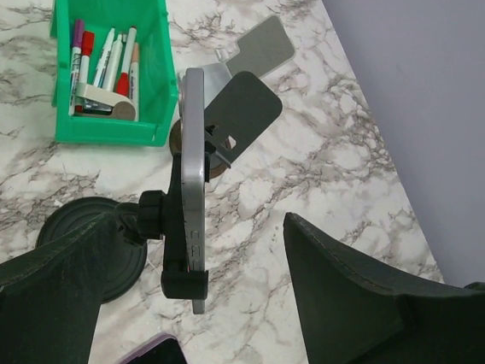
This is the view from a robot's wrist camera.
### How far are the pincers' tips from the phone at pixel 159,360?
about 10.6 in

